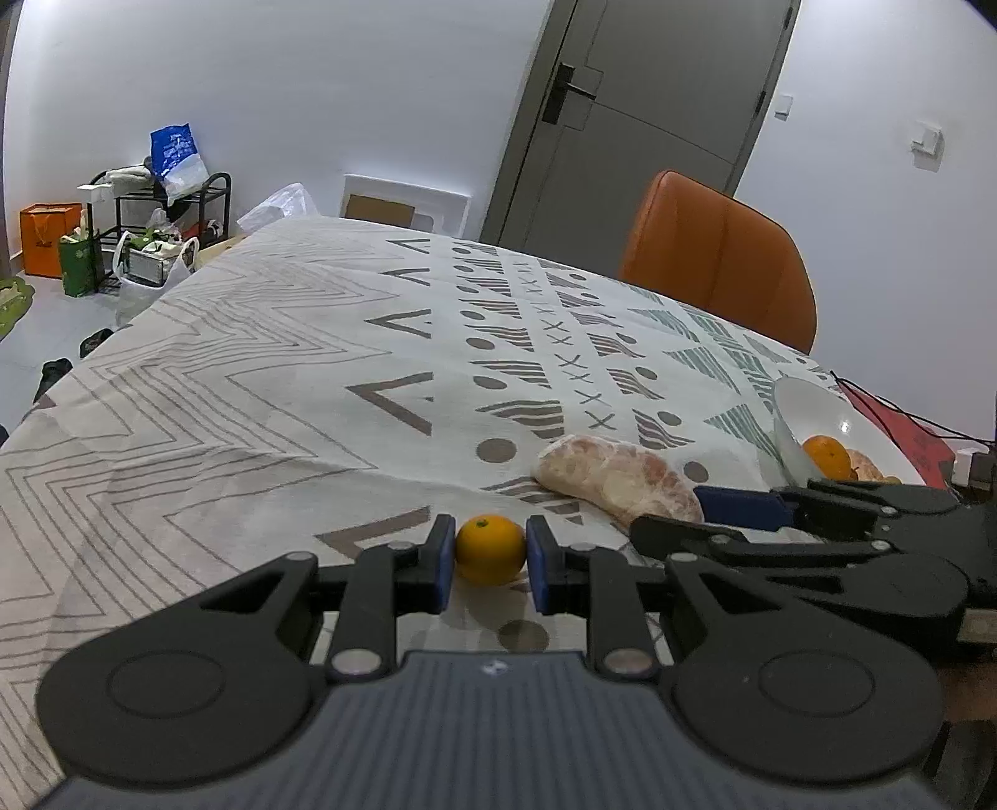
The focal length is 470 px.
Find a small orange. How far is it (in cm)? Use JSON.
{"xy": [491, 549], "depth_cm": 13.3}
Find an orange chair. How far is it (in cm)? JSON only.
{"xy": [717, 256], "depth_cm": 74.0}
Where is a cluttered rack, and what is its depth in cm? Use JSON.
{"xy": [156, 219], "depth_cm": 125.6}
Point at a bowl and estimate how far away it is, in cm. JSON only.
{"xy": [804, 405], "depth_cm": 32.8}
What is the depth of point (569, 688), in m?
0.054
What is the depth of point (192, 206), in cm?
132.6
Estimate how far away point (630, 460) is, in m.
0.205
